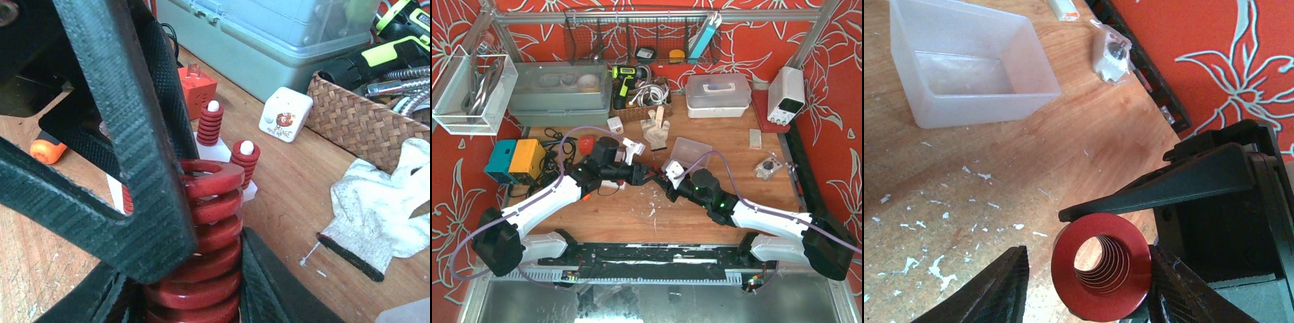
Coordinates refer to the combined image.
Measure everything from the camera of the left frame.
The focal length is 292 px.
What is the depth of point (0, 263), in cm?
26.0
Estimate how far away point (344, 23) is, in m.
0.439
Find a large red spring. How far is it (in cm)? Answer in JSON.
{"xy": [203, 251], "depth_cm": 7.0}
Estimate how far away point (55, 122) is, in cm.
12.4
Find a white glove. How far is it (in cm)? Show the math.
Pixel: (379, 203)
Edge pixels: (332, 206), (418, 206)
Apparent size = 418 − 332 = 86 px
Actual size ≈ 9.5 cm
Distance from the camera = focal length × actual size / apparent size = 292 × 9.5 / 86 = 32.3 cm
